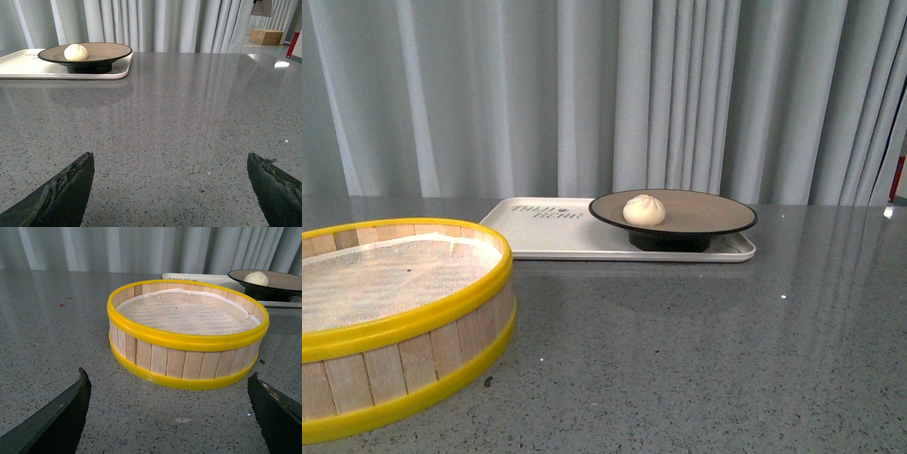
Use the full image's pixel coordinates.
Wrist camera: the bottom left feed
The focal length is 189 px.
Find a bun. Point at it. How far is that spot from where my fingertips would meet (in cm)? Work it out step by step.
Where the fingertips would meet: at (167, 382), depth ≈ 10.2 cm
Bun: at (256, 277), depth ≈ 46.5 cm
Ahead = object depth - fingertip depth = 46.5 - 10.2 = 36.3 cm
Right of the fingertips ≈ 25.4 cm
Down from the fingertips ≈ -18.5 cm
Straight-line distance = √(ahead² + right² + down²) = √(36.3² + 25.4² + (-18.5)²) = 48.0 cm
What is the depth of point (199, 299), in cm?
35.5
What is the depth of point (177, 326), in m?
0.271
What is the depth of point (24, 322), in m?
0.330
